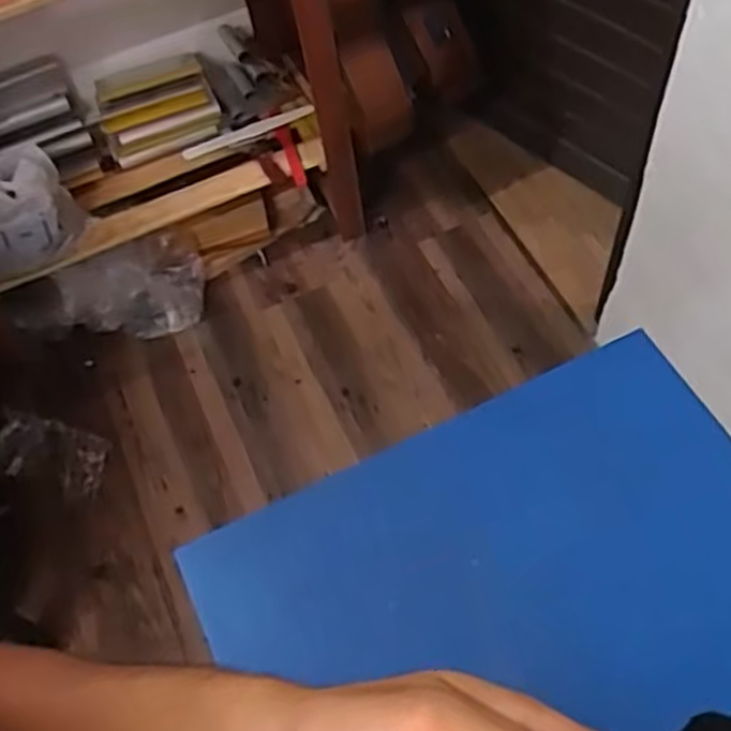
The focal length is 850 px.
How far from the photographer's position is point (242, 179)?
1.66 meters

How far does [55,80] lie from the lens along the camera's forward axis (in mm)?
1638

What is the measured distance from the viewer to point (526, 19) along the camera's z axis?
171.6 centimetres

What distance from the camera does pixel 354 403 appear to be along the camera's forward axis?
5.622ft

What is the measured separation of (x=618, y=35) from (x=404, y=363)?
0.79 m

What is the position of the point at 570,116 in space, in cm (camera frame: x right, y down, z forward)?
(46.3, -56.4, 189.9)

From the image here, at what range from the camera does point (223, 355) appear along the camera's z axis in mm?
1844

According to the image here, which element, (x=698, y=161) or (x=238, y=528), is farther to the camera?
(x=698, y=161)

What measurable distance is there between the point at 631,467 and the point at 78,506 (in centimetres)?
116.6

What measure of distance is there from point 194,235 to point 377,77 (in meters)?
0.58

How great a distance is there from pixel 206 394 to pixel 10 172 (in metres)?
0.58

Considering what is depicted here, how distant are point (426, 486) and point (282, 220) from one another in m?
1.24

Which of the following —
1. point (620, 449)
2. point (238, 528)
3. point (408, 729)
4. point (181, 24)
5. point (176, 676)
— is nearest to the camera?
point (408, 729)

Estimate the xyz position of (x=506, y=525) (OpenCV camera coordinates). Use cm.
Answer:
(13.9, 15.7, 85.4)

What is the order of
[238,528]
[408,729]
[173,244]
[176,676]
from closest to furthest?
1. [408,729]
2. [176,676]
3. [238,528]
4. [173,244]

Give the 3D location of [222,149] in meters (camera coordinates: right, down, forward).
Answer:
(-0.297, -0.448, 1.747)

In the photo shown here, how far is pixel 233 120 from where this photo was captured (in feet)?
5.66

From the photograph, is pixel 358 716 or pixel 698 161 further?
pixel 698 161

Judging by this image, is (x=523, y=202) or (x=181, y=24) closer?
(x=181, y=24)

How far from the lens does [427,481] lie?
812 millimetres

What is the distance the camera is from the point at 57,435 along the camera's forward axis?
1.72 metres

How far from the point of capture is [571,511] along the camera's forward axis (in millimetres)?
876

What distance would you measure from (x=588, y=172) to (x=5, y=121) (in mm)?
1308
